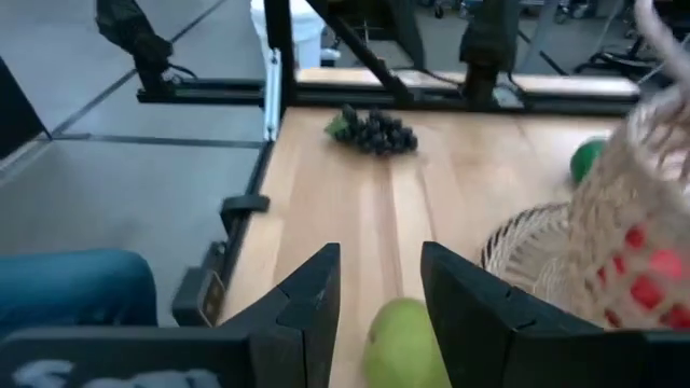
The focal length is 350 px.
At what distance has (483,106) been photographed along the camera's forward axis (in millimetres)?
635

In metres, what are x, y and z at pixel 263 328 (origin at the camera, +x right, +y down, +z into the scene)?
(-0.014, 0.022, 0.058)

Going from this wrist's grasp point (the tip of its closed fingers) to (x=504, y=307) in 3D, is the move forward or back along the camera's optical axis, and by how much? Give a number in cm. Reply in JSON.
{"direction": "back", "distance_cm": 4.5}

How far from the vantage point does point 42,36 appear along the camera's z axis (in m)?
3.114

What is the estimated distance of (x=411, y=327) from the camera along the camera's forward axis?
0.262 meters

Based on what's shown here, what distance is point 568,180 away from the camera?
0.504m

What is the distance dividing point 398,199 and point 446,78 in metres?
0.359

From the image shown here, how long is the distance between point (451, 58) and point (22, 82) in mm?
3179

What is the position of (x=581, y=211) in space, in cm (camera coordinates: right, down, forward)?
(19.8, 1.3, 29.2)

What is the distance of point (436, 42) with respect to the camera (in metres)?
3.080

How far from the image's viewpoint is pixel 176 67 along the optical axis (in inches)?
24.36

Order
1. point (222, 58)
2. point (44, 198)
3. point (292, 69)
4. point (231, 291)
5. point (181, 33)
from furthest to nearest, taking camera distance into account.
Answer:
point (181, 33), point (222, 58), point (44, 198), point (292, 69), point (231, 291)

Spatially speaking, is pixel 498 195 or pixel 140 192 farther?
pixel 140 192

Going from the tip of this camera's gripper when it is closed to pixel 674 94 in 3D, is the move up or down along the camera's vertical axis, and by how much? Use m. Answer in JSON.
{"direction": "up", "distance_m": 0.101}

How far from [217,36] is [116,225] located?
7.283ft

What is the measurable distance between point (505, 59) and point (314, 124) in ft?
1.103

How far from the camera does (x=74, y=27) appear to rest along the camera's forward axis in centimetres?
329.4

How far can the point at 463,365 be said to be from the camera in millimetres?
77

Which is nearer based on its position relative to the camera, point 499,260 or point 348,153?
point 499,260

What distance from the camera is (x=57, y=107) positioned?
2.214m

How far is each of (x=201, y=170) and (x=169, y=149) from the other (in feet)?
0.947

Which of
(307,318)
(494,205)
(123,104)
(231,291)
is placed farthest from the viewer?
(123,104)

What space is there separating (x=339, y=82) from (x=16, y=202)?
1766 mm

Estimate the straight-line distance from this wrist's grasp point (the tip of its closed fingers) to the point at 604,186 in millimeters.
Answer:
237

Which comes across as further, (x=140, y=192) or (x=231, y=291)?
(x=140, y=192)

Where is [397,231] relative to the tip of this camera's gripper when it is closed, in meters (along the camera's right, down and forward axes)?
(0.051, 0.024, 0.317)

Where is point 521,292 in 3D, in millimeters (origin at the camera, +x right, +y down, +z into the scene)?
(36, 20, 71)
